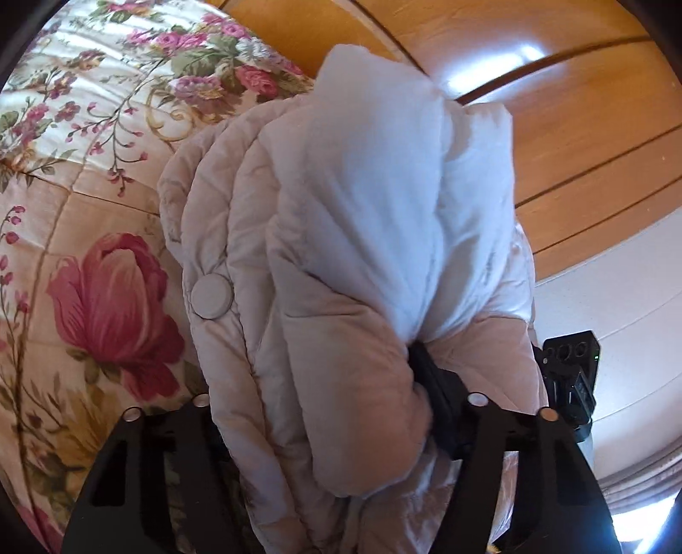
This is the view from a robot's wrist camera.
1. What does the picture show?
A tilted wide-angle view shows black gripper jaws at a folded, pale padded item over floral fabric, with glossy wood panels behind.
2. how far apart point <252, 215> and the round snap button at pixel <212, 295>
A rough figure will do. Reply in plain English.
Between point <252, 215> and the round snap button at pixel <212, 295>, the distance is 1 inch.
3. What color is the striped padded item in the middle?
The padded item in the middle is plain white or pale pink, not striped.
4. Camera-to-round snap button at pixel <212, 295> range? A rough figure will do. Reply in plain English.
The round snap button at pixel <212, 295> lies at roughly 3 inches from the camera.
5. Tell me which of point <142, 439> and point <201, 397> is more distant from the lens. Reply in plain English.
In this photo, of point <142, 439> and point <201, 397>, the more distant one is point <201, 397>.
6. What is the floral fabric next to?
The floral fabric is next to the pale, puffy folded item.
